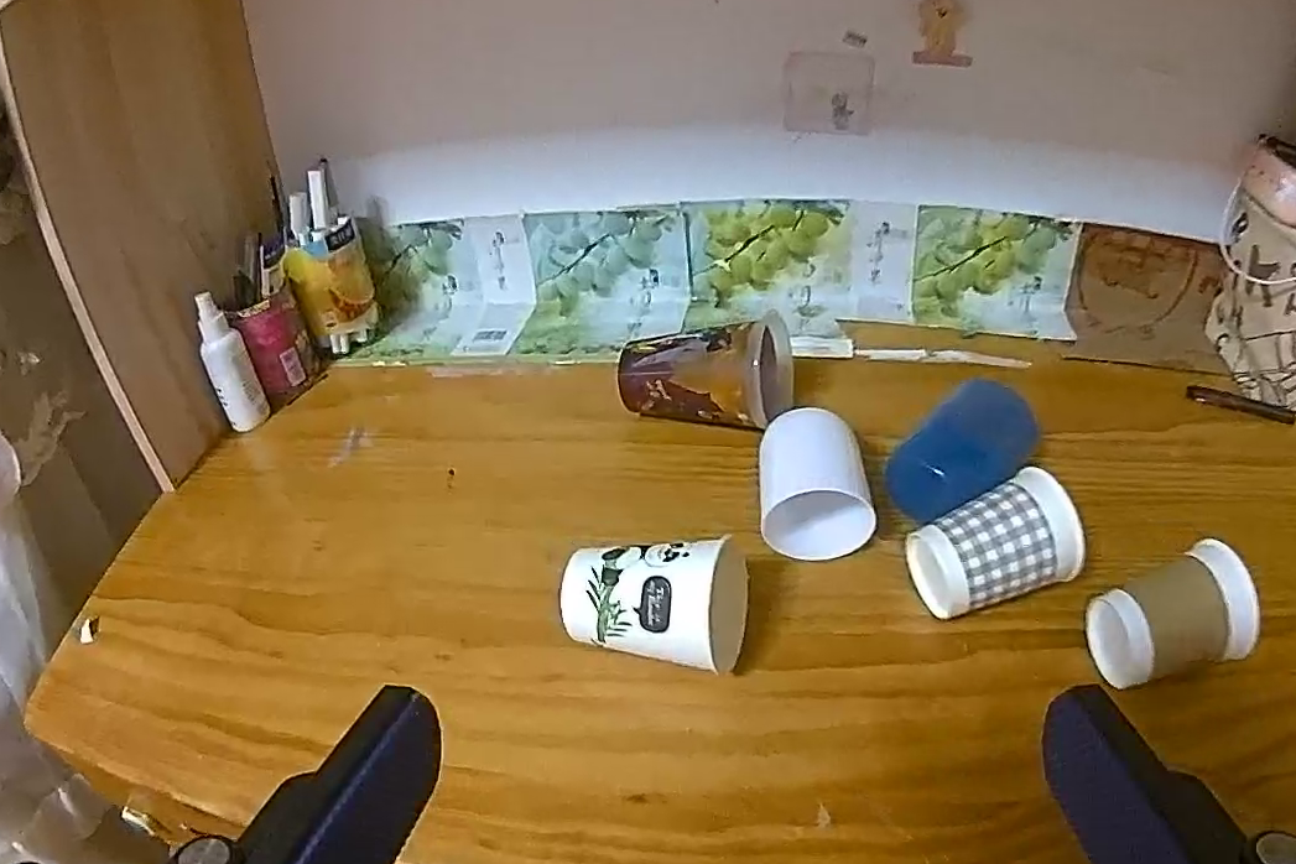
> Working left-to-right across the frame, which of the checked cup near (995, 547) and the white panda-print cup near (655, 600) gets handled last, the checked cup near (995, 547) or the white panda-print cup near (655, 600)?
the checked cup
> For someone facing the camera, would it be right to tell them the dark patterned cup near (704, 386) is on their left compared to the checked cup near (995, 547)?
no
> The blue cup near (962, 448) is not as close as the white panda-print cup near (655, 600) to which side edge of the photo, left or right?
left
